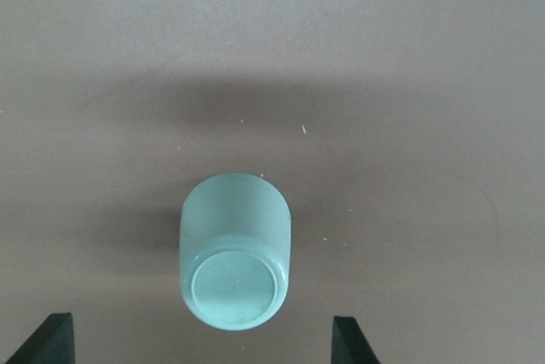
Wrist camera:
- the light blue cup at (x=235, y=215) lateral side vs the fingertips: right
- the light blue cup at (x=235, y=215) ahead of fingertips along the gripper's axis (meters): 0.085
